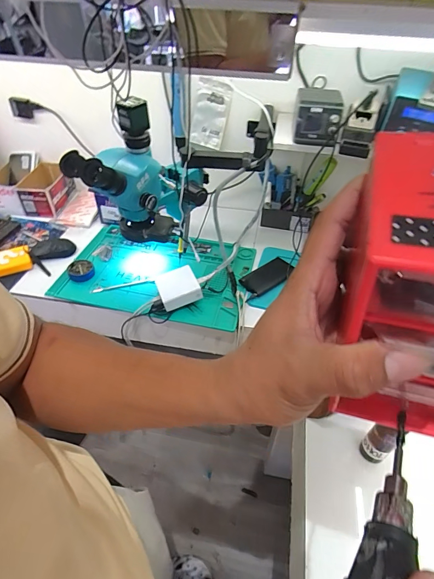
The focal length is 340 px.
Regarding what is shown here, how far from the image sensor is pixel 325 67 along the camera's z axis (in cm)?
71.0

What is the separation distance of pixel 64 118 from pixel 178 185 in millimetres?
406

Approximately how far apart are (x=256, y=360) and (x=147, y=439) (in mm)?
1281

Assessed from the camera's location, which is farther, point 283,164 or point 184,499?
point 184,499

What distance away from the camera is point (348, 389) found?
144 mm

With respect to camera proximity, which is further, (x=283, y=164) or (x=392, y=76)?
(x=283, y=164)

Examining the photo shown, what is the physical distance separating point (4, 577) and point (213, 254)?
2.466 feet

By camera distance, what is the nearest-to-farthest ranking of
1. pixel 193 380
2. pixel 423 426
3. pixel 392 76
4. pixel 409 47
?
pixel 423 426
pixel 193 380
pixel 409 47
pixel 392 76

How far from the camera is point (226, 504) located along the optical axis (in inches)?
45.99

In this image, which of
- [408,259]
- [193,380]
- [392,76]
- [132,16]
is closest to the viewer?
[408,259]

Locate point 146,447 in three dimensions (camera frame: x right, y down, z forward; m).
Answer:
(-0.267, 0.595, 1.298)

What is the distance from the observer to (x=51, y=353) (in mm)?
295

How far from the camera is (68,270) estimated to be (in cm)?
81.6

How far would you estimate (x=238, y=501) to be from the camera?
1.170m

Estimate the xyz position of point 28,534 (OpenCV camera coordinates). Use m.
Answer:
(-0.094, 0.121, 0.171)

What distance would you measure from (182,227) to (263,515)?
0.982 metres

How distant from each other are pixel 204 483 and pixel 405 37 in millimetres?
1313

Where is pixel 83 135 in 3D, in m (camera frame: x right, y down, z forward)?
(-0.358, -0.414, 0.924)

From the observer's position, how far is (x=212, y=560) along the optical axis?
106.7cm

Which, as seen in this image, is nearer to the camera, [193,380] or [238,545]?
[193,380]

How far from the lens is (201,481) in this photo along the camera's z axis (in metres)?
1.214

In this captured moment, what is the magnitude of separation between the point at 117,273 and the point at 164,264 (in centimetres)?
11.5

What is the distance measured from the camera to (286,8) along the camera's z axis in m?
0.449
